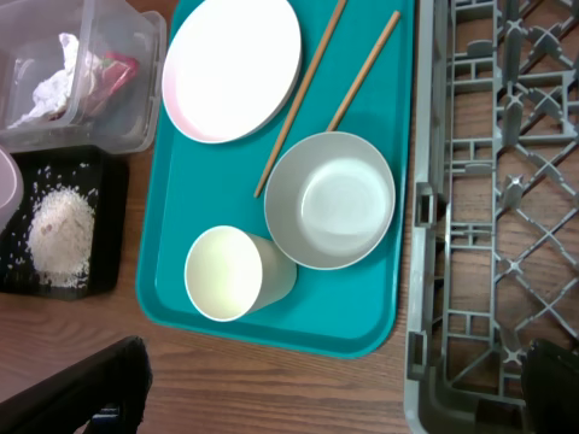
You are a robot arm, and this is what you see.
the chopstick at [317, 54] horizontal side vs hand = left
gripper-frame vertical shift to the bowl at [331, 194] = 0.07 meters down
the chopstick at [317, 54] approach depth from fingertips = 0.37 meters
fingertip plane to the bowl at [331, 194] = 0.28 meters
